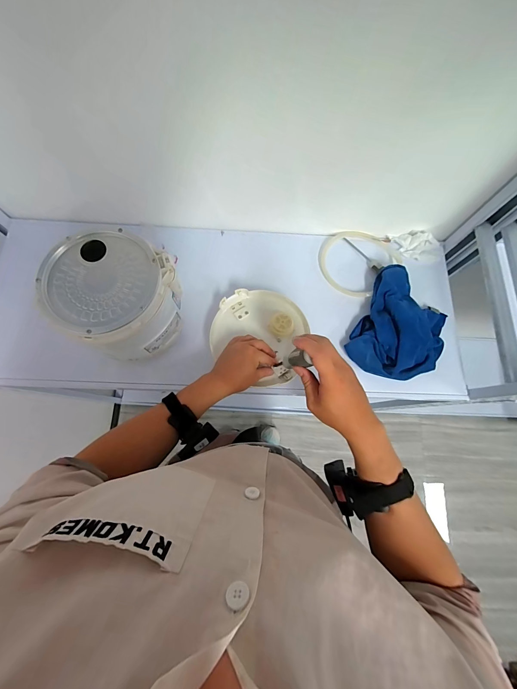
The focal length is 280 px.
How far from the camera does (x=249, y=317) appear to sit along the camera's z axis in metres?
0.61

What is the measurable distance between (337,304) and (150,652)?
0.63 m

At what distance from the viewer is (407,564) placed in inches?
13.28

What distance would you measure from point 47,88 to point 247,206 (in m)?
0.47

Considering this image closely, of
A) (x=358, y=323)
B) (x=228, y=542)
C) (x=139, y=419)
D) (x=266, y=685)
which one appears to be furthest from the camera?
(x=358, y=323)

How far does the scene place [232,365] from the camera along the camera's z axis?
48.9 centimetres

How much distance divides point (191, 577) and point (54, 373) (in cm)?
81.1

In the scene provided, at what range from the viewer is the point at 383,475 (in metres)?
0.35

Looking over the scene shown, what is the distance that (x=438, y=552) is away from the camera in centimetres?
33.6

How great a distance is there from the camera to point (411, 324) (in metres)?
0.59

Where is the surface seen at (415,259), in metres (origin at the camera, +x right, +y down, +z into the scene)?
(0.395, -0.214, 0.703)

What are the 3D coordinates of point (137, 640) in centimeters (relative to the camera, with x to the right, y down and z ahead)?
(-6.6, 16.2, 15.3)

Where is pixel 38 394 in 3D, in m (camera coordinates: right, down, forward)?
(-0.653, 0.147, 0.829)

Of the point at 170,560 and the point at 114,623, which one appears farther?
the point at 170,560

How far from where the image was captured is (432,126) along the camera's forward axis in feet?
1.84

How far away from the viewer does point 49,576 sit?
175mm

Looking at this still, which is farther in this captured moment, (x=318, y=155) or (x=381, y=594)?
(x=318, y=155)

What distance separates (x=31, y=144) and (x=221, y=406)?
1.22 metres

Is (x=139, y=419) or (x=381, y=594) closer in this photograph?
(x=381, y=594)

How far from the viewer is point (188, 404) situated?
1.472ft

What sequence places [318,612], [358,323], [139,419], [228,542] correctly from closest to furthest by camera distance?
1. [318,612]
2. [228,542]
3. [139,419]
4. [358,323]

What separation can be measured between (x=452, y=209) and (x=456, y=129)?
15.9 cm

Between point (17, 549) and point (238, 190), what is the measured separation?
734 millimetres
